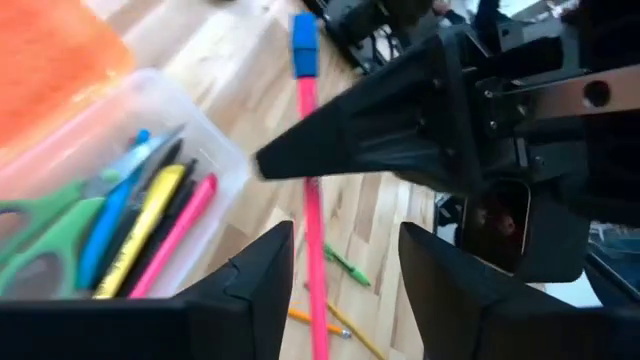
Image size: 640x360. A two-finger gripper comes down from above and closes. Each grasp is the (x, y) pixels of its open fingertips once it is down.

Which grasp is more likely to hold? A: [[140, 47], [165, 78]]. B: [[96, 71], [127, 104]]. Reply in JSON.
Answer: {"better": "B", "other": "misses"}

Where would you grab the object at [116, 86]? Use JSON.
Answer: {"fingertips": [[109, 65], [137, 95]]}

